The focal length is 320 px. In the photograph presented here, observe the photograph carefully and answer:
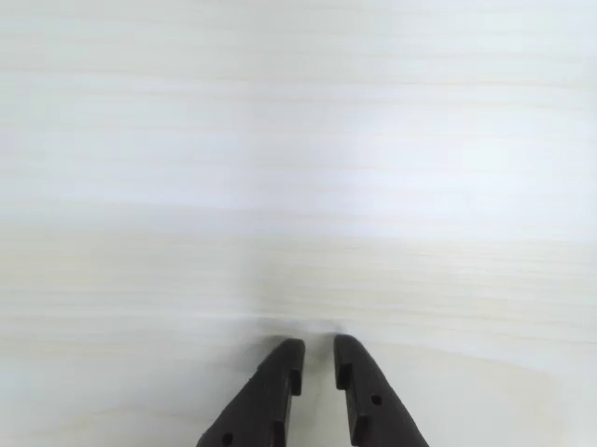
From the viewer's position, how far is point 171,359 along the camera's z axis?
122 mm

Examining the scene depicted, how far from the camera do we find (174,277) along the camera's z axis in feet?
0.40

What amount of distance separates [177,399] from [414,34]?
159mm

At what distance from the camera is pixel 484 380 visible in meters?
0.12

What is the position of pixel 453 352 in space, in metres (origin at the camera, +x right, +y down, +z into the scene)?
(0.067, 0.040, 0.120)

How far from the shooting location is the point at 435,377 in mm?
120

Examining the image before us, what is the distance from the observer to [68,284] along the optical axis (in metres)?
0.12

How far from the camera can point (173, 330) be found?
121 mm

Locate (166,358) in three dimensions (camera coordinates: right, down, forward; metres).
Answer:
(-0.040, 0.043, 0.121)

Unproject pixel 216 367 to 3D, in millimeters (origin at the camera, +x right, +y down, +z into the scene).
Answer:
(-21, 46, 121)

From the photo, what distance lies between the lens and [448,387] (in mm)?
120

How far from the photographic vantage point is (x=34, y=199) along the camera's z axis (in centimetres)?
12.1

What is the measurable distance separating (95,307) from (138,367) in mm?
28

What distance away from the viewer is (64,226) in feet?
0.40
